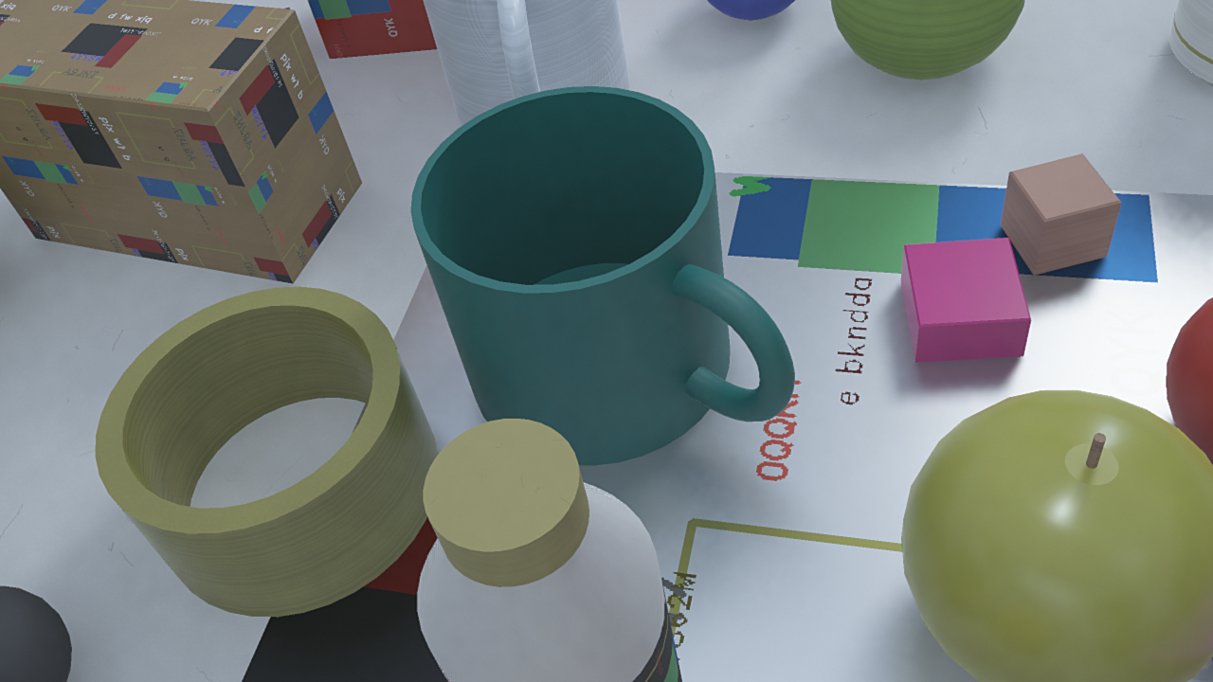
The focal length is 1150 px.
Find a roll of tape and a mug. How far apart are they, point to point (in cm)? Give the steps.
Roll of tape: at (235, 388), depth ~ 38.7 cm
Mug: at (578, 222), depth ~ 40.6 cm
Offset across the image ~ 12.9 cm
Depth offset = 40.6 - 38.7 = 1.9 cm
Distance = sqrt(offset across the image**2 + depth offset**2) = sqrt(12.9**2 + 1.9**2) = 13.0 cm
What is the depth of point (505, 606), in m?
0.22
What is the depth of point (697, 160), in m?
0.35
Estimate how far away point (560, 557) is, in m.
0.22
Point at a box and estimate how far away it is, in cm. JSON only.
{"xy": [171, 133], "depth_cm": 39.6}
